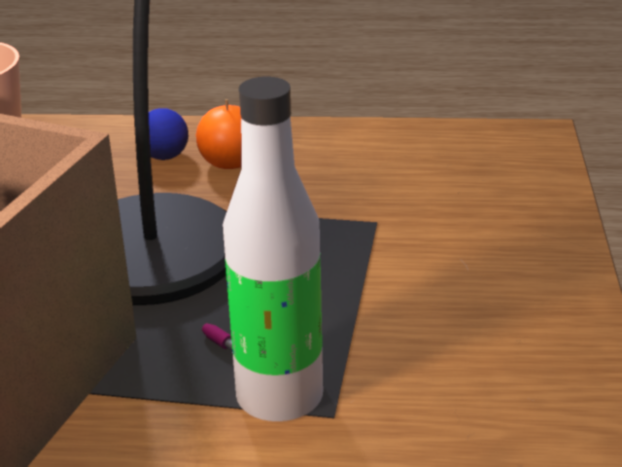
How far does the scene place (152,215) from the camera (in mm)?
892

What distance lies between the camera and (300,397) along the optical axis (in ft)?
2.433

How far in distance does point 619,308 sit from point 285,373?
27.9 cm

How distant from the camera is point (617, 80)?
9.115ft

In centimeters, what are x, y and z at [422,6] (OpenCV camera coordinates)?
(32.0, -65.2, 321.2)

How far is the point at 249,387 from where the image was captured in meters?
0.740

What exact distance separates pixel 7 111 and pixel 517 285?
0.465 meters

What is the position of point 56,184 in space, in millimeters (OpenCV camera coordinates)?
(-156, -30, 687)

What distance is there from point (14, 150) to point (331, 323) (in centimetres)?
26.1

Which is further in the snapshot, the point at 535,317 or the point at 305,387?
the point at 535,317

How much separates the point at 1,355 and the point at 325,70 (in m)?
2.263

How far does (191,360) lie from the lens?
803 millimetres

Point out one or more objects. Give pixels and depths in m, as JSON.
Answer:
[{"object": "ball", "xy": [167, 133], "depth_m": 1.022}]

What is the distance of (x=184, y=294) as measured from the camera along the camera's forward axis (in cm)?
85.7

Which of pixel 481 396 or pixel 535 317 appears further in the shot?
pixel 535 317

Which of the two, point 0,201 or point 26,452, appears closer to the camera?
point 26,452

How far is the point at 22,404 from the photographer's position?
0.698 meters

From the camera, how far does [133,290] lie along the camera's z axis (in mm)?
849
